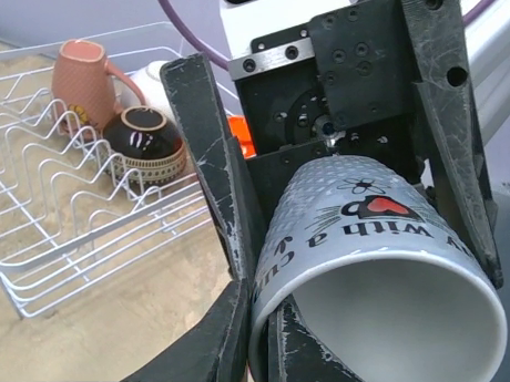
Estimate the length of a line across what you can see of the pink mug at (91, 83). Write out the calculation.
Physical span ≈ 9.8 cm
Opposite edges: (56, 115), (114, 64)
Span in pixels = √((114 − 56)² + (115 − 64)²) = 77 px
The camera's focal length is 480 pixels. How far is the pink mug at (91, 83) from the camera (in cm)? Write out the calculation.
Depth = focal length × physical span / span in pixels = 480 × 9.8 / 77 = 61.1 cm
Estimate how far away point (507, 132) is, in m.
0.78
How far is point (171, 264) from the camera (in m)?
0.54
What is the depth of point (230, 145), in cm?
19.3
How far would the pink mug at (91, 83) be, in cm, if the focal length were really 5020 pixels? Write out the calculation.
Depth = focal length × physical span / span in pixels = 5020 × 9.8 / 77 = 638.9 cm
